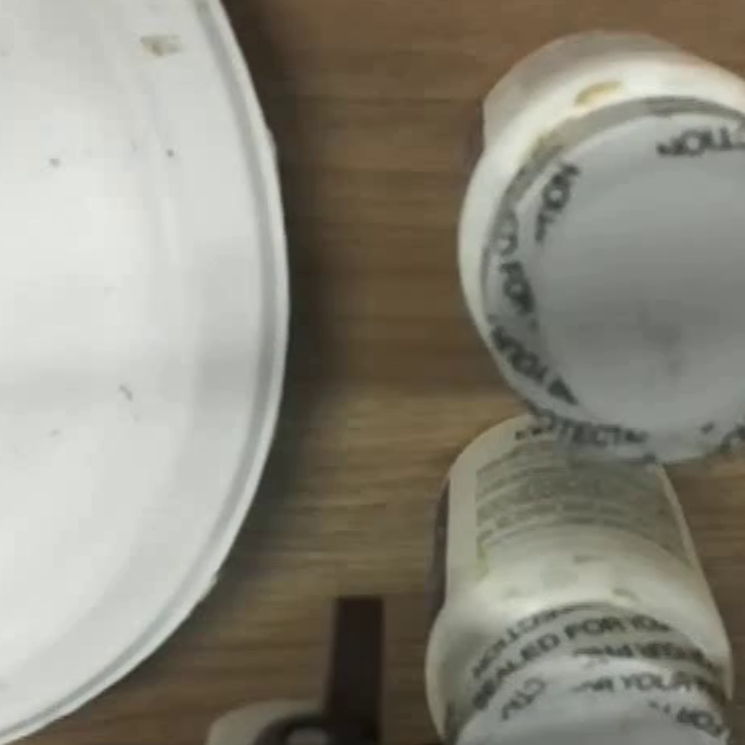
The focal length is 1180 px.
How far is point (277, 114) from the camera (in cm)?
20.4
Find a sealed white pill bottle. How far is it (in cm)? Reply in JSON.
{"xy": [583, 659], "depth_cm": 15.0}
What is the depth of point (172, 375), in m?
0.217
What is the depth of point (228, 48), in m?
0.185
